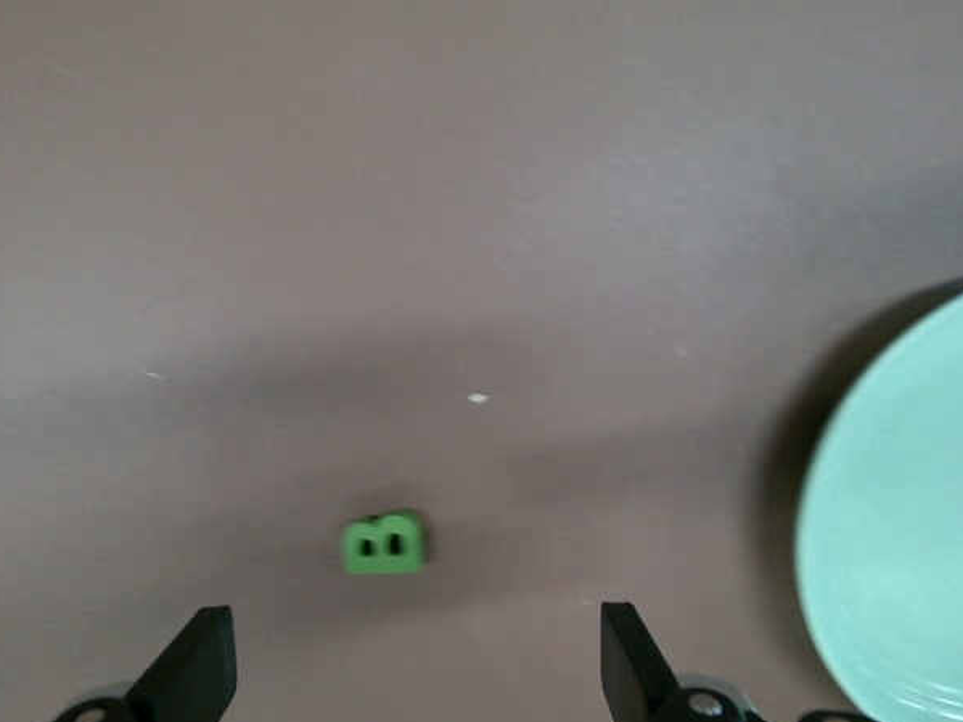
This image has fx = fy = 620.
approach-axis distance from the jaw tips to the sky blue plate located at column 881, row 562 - 7.7 cm
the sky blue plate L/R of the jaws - right
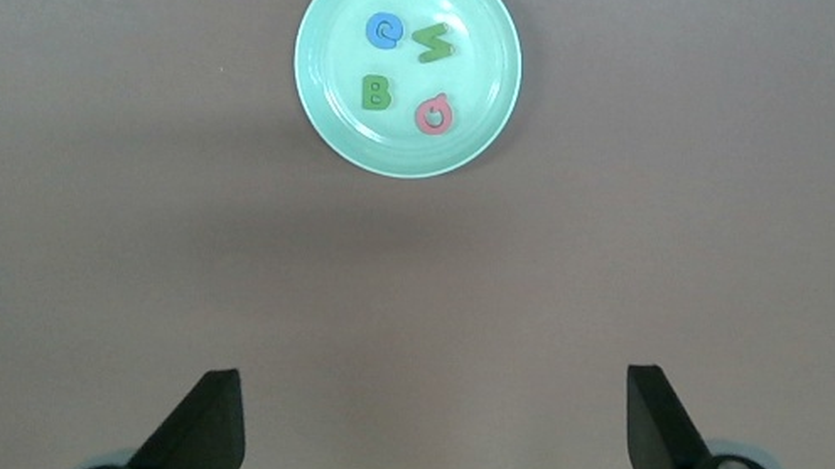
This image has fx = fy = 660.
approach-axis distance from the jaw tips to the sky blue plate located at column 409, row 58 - 43.7 cm
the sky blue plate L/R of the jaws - left
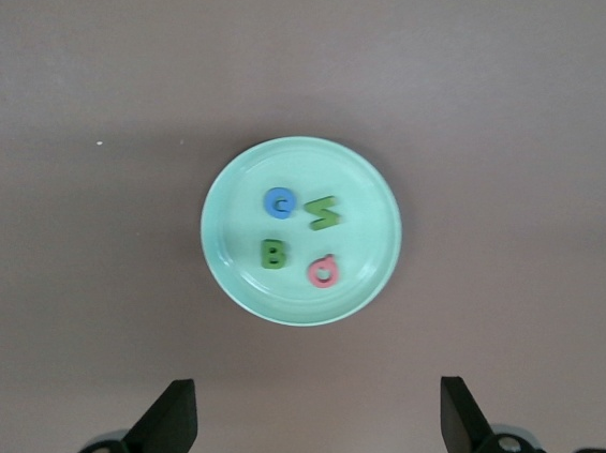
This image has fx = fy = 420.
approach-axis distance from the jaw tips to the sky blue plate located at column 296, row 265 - 28.1 cm
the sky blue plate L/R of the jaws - left
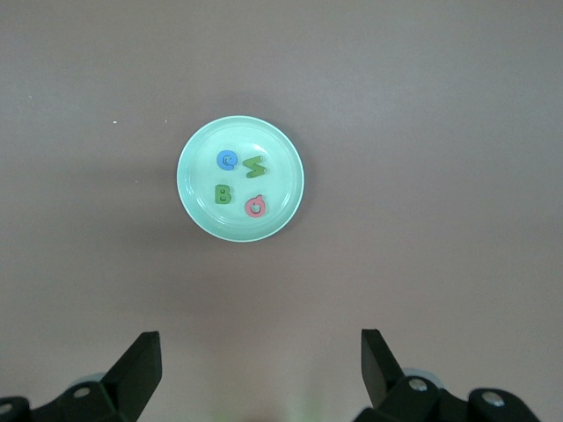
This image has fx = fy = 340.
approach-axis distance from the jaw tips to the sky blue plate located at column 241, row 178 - 39.6 cm
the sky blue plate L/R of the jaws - left
